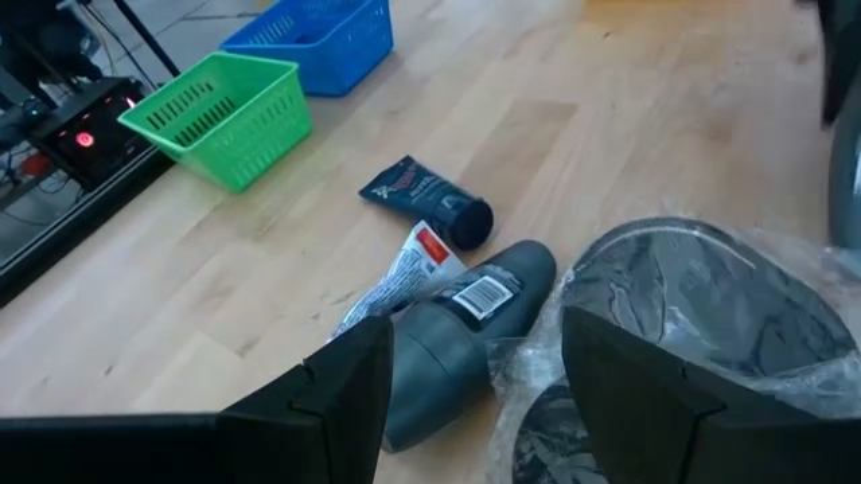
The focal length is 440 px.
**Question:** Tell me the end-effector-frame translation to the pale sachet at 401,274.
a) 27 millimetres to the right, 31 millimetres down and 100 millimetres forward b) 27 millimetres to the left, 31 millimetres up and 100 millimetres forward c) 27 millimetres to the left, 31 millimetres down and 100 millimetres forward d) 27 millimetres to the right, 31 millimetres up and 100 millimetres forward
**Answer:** c)

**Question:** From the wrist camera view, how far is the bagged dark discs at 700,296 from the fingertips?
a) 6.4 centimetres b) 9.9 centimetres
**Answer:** b)

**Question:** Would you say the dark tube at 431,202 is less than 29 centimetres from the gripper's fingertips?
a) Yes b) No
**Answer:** a)

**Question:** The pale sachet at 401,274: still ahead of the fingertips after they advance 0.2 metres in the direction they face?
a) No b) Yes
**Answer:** a)

